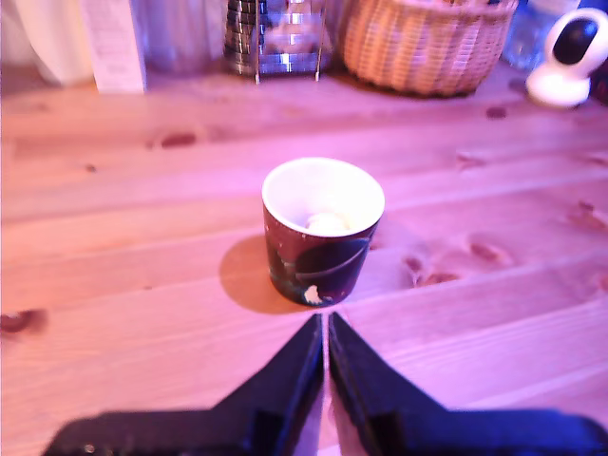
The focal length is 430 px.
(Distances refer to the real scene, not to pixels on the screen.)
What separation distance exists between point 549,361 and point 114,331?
0.29m

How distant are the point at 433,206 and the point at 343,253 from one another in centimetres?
17.9

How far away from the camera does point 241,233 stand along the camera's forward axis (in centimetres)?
36.6

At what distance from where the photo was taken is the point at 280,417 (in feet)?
0.24

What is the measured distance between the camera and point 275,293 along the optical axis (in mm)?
321

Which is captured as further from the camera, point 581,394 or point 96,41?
point 96,41

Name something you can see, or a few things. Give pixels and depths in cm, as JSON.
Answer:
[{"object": "capsule", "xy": [326, 221], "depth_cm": 32.7}, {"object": "cup", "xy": [322, 249], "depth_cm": 26.5}]

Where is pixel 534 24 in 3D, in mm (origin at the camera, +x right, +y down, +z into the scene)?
(351, -310, 657)

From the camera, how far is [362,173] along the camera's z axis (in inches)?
12.11

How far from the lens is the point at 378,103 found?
0.57 metres

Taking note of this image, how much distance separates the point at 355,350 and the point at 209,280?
0.24 meters

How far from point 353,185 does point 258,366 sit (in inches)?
5.55

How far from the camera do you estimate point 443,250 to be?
0.37 metres

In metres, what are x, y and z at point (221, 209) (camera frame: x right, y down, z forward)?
(-0.073, -0.017, 0.387)

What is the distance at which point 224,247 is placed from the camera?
1.153ft

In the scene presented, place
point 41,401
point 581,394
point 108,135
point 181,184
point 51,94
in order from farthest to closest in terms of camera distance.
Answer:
point 51,94 → point 108,135 → point 181,184 → point 581,394 → point 41,401

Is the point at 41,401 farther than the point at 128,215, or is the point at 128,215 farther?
the point at 128,215

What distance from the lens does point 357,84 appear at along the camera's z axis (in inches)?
23.64
